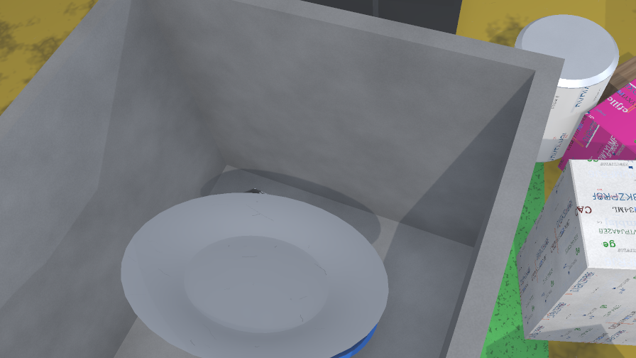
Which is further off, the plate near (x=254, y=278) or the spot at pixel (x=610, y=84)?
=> I think the spot at pixel (x=610, y=84).
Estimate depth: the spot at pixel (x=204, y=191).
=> Its depth is about 0.490 metres.
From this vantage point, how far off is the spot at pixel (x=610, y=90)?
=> Its depth is about 0.480 metres.
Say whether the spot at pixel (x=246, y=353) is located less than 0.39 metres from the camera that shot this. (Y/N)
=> Y
